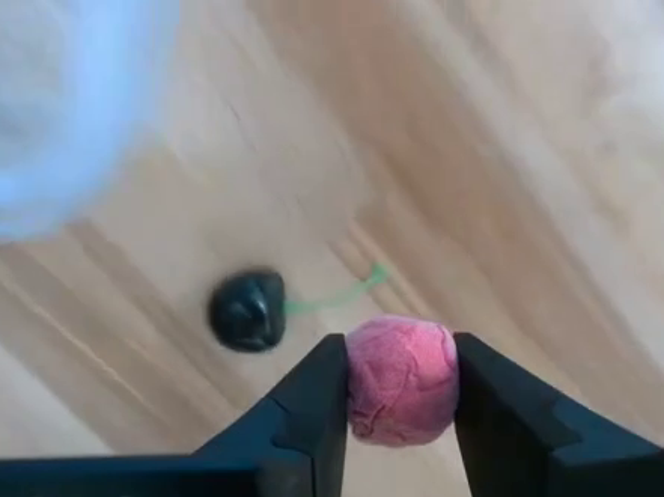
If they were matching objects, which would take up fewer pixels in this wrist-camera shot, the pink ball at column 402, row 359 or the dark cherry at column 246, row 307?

the dark cherry

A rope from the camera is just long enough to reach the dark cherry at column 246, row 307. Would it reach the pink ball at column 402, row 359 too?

yes

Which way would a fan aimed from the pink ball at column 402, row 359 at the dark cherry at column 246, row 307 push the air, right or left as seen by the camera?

left

